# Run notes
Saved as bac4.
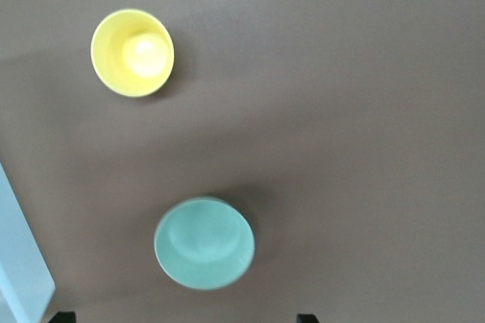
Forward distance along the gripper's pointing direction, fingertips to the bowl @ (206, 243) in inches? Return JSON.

{"value_in": 13.3}

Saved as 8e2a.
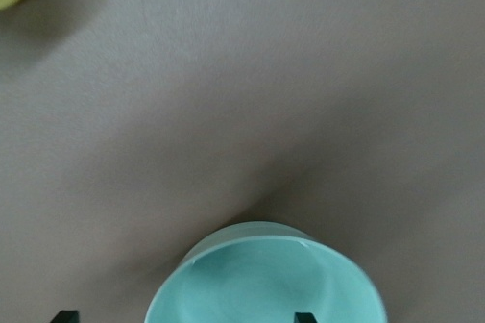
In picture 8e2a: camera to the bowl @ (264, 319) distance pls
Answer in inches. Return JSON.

{"value_in": 8.8}

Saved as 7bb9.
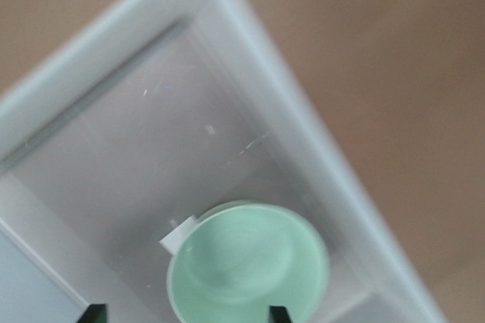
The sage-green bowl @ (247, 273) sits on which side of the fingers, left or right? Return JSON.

{"value": "right"}

